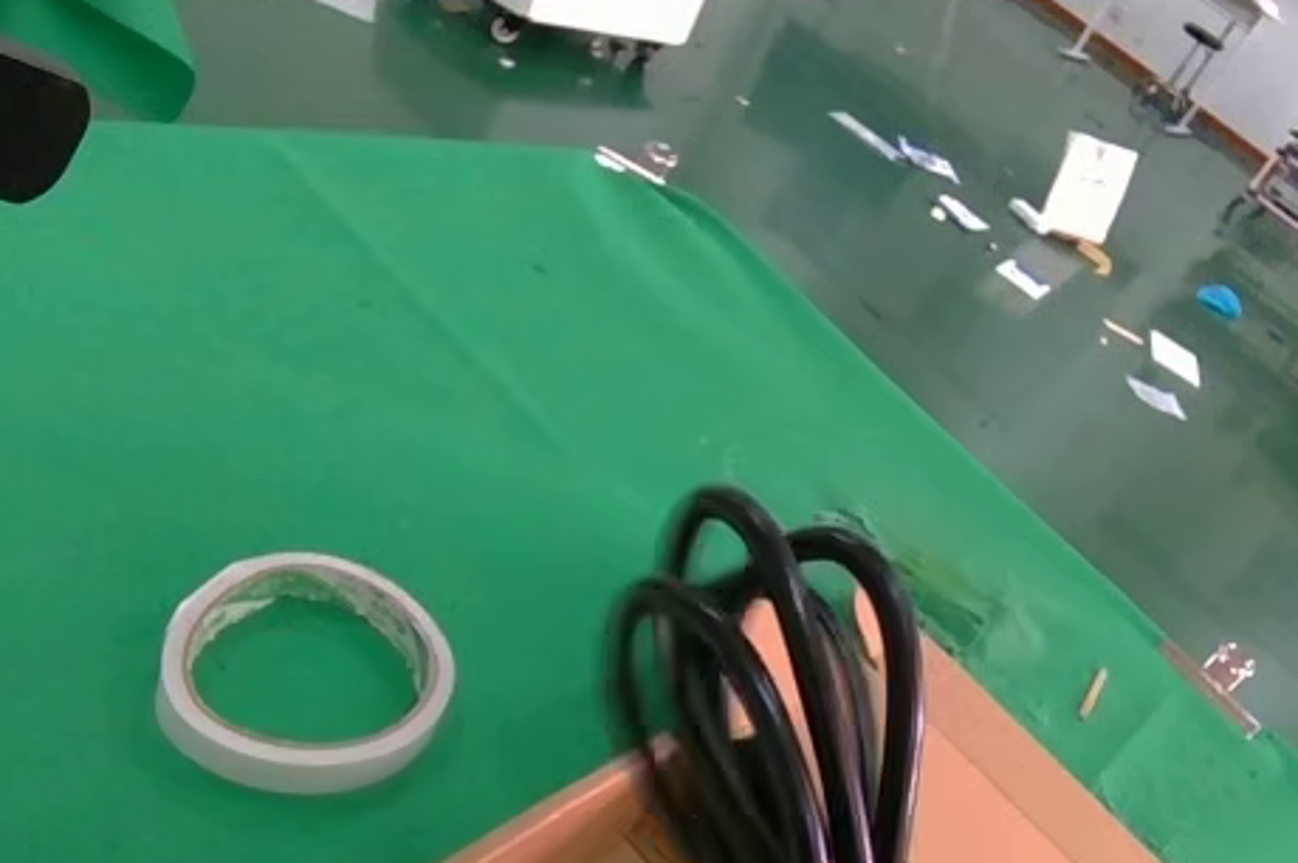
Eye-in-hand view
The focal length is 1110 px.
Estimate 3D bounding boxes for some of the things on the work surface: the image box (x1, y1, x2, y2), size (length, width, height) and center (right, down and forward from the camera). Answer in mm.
- white tape roll: [155, 553, 454, 795], [91, 86, 16], [-112, 80, 376] mm

